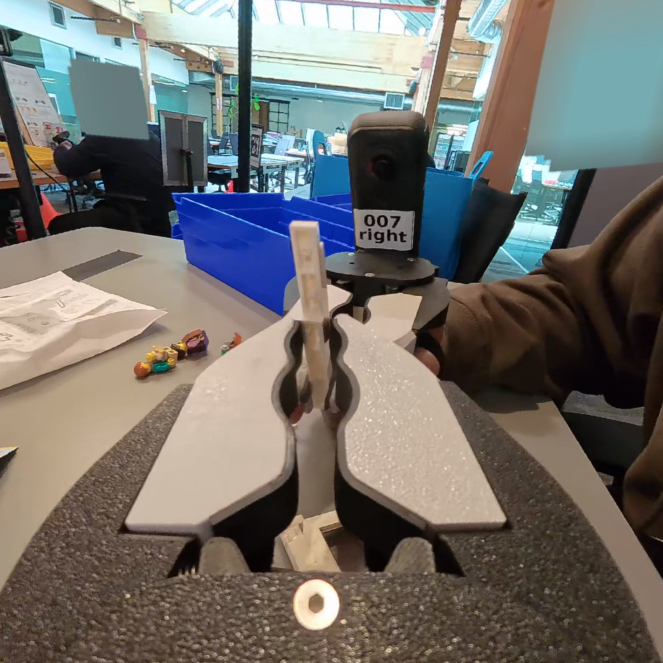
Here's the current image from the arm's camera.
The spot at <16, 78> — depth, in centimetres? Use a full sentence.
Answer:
Measured from the camera, the spot at <16, 78> is 220.0 centimetres away.
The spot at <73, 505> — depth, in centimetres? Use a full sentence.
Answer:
Measured from the camera, the spot at <73, 505> is 6.3 centimetres away.
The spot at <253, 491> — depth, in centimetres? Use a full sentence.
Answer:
Measured from the camera, the spot at <253, 491> is 6.6 centimetres away.
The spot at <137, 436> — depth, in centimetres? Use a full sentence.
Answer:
Measured from the camera, the spot at <137, 436> is 7.7 centimetres away.
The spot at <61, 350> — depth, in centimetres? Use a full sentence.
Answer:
Measured from the camera, the spot at <61, 350> is 30.9 centimetres away.
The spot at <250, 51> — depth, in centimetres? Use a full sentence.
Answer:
Measured from the camera, the spot at <250, 51> is 137.2 centimetres away.
